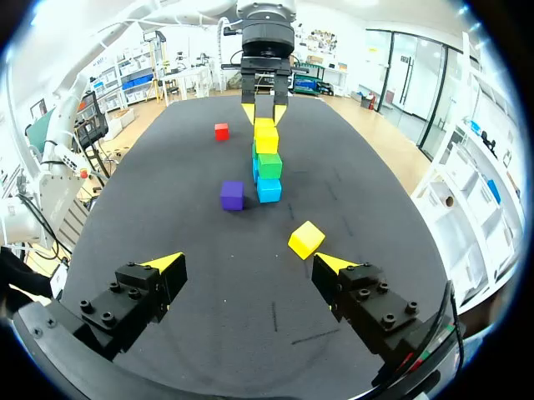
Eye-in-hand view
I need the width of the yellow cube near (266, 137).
About 1.2 inches.
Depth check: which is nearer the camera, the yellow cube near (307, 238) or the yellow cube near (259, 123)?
The yellow cube near (307, 238).
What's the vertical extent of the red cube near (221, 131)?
About 1.2 inches.
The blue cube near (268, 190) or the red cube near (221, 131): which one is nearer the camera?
The blue cube.
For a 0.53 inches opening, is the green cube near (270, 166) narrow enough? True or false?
False.
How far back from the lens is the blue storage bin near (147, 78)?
About 112.8 inches.
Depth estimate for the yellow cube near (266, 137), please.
About 9.3 inches.
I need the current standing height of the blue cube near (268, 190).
About 1.2 inches.
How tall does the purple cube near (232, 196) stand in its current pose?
About 1.2 inches.
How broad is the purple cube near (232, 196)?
About 1.2 inches.
